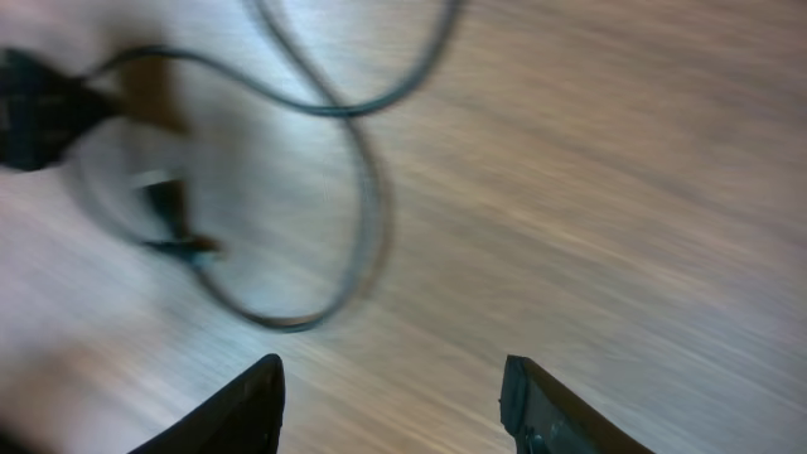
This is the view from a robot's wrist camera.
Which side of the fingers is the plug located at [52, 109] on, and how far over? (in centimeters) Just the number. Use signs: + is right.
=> -20.4
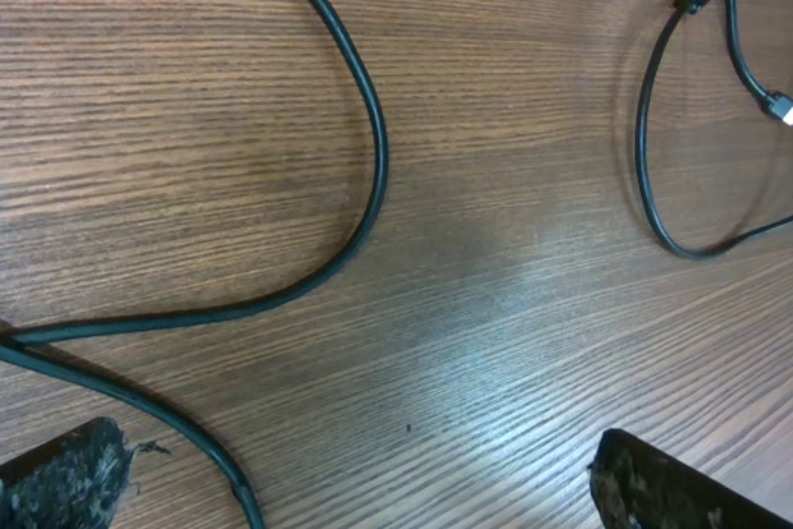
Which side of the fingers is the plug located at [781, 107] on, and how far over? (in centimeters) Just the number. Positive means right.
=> +31.3
